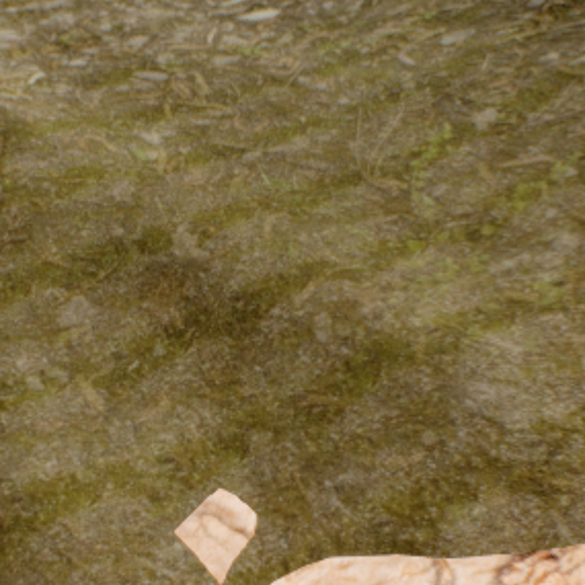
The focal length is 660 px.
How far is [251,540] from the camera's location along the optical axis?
11.3m

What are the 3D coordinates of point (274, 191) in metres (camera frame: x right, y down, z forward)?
(-0.62, -2.56, 18.72)

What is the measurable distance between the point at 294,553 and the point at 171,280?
777 cm

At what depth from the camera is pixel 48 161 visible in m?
19.5

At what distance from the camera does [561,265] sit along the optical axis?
15.4 meters

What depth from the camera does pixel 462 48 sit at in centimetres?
2329

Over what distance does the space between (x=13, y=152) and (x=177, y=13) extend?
11580 mm

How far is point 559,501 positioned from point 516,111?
12169 mm

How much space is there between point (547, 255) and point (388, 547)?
789 centimetres

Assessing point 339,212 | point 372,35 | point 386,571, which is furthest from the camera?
point 372,35

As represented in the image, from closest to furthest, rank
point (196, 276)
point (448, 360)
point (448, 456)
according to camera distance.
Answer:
point (448, 456)
point (448, 360)
point (196, 276)

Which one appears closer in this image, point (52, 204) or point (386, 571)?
point (386, 571)

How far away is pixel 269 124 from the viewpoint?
2152cm

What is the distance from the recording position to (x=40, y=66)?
24.6 metres

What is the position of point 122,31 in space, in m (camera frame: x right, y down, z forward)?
(-6.72, -9.70, 26.94)

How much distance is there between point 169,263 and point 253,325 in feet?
10.5

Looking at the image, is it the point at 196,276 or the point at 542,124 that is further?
the point at 542,124

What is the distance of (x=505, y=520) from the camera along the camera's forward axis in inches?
427

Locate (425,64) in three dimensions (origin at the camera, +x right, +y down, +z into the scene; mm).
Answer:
(3918, -6763, 22997)

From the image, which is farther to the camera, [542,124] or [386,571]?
[542,124]

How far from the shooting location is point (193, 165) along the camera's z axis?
19.9 m

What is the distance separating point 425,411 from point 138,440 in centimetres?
574

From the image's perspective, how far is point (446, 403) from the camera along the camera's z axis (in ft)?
41.4
